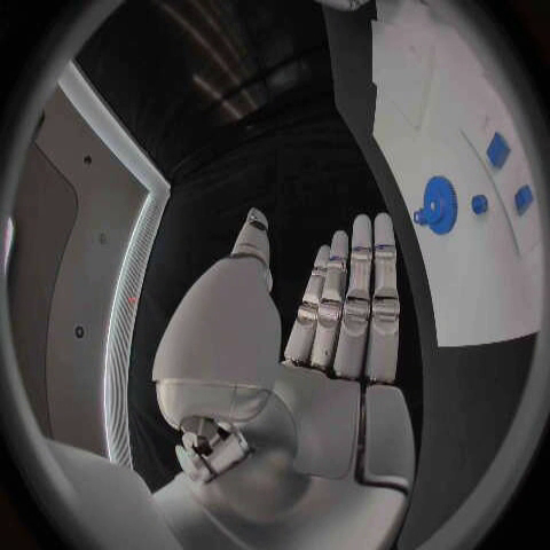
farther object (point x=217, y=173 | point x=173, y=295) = point x=217, y=173
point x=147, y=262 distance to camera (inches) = 44.4
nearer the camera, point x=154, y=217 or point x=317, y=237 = point x=317, y=237
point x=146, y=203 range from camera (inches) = 42.4
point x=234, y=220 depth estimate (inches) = 34.4
